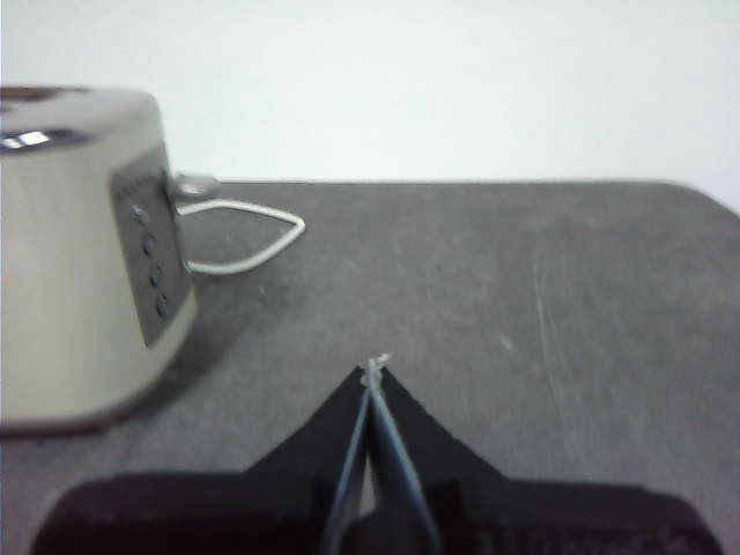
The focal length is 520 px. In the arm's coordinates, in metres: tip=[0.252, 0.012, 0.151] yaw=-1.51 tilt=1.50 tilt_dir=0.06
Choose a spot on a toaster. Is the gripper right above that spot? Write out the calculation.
Toaster: at (81, 256)
Spot straight below the gripper: below the image
Gap right in the image ≈ -0.148 m
Gap up in the image ≈ 0.133 m
Image right, in the arm's axes = (cos(yaw), sin(yaw)) = (cos(-1.51), sin(-1.51)) = (0.061, -0.998)
Image up, in the arm's axes = (-sin(yaw), cos(yaw)) = (0.998, 0.061)
Move = gap right × image right + gap up × image up = -0.148 × (0.061, -0.998) + 0.133 × (0.998, 0.061) = (0.124, 0.156) m
New position = tip + move = (0.252, 0.012) + (0.124, 0.156) = (0.376, 0.168) m
Distance to move = √(0.124² + 0.156²) = 0.199 m
Lined up (within 0.02 m)? 0.199 ≥ 0.02, so no
